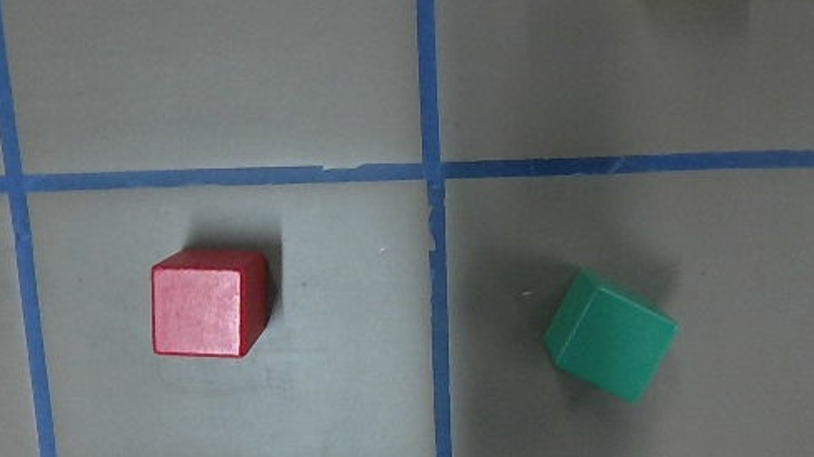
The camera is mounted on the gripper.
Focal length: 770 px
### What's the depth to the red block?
40.1cm.

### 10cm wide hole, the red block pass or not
Yes.

